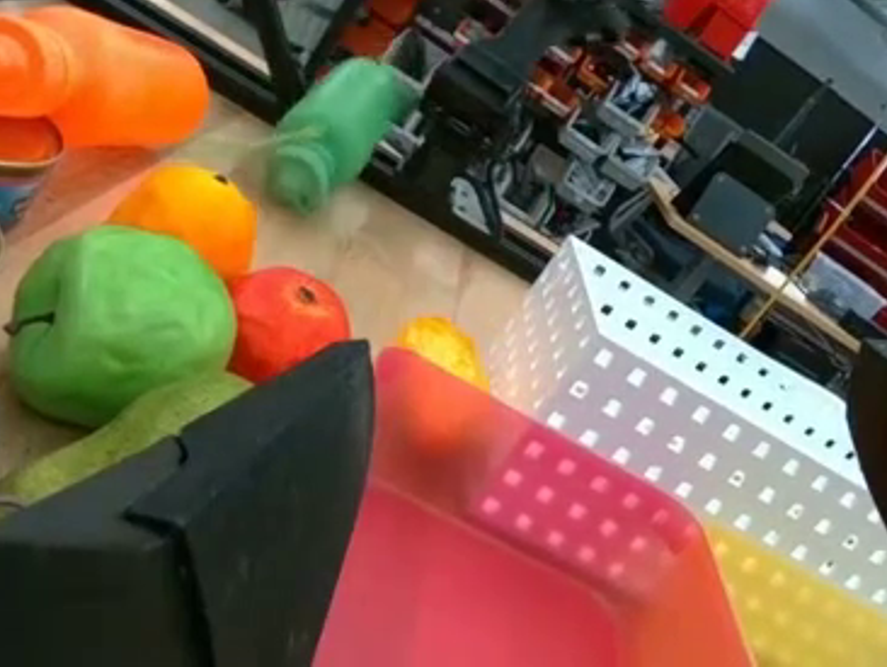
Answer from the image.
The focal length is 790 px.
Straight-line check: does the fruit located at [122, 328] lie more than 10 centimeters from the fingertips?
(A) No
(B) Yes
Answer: B
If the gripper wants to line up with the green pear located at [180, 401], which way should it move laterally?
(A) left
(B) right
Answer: A
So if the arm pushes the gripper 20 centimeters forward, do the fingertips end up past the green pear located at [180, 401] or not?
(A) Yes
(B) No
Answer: A
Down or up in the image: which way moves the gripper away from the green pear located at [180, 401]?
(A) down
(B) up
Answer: B
